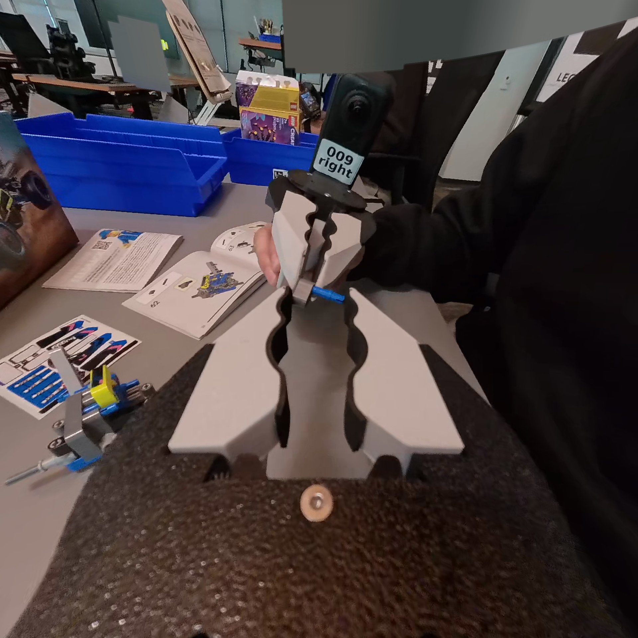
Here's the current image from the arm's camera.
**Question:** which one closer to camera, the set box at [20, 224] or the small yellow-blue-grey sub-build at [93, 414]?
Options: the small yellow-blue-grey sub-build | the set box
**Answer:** the small yellow-blue-grey sub-build

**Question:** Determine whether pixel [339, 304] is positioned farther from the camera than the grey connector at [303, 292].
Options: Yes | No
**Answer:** Yes

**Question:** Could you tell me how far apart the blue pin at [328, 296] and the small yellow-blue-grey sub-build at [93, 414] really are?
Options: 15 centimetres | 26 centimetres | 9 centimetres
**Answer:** 15 centimetres

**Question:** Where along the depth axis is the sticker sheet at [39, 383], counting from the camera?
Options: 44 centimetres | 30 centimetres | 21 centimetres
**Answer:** 21 centimetres

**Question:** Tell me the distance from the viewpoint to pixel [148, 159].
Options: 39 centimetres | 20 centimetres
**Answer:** 39 centimetres

